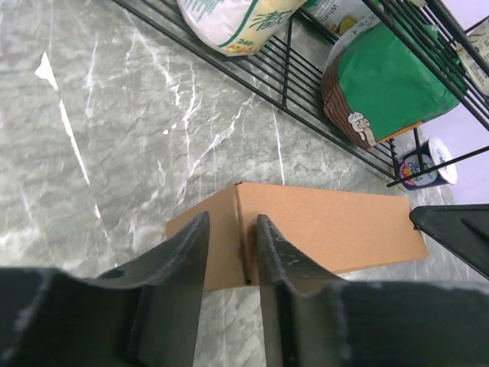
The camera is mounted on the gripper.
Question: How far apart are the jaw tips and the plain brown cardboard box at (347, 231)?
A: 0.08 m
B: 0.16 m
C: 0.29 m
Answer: A

